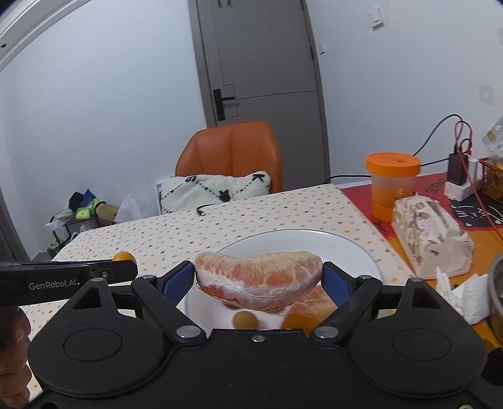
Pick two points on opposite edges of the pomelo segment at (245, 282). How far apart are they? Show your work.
True size ≈ 7.0 cm
Endpoints: (196, 283), (320, 281)
Size in the image = √((320 - 196)² + (283 - 281)²) = 124 px
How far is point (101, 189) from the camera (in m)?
1.66
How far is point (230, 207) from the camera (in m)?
0.53
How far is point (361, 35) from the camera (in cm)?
86.1
